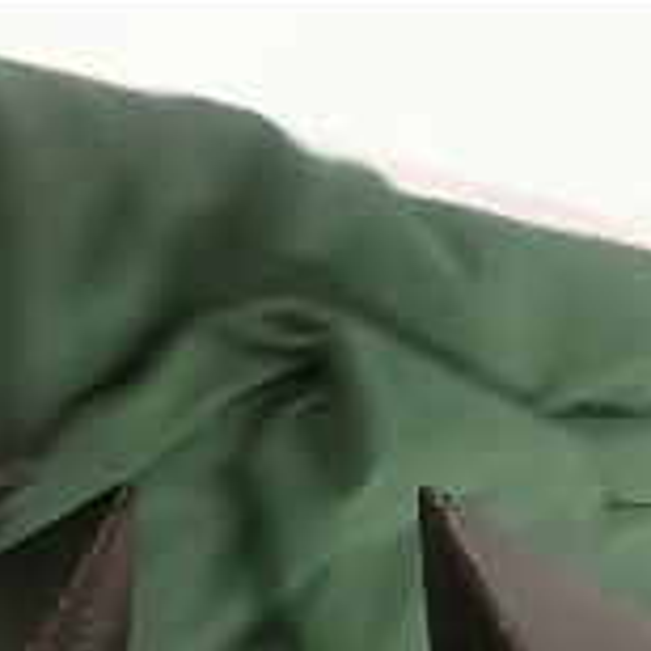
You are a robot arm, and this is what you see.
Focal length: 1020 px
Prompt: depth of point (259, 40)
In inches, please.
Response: 9.8 inches.

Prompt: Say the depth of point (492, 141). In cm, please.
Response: 30.6 centimeters.

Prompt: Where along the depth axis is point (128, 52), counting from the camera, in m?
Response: 0.233 meters.

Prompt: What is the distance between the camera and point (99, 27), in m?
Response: 0.227 meters.

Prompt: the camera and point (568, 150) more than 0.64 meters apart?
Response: No.

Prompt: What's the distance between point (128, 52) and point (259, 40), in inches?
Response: 1.4 inches.

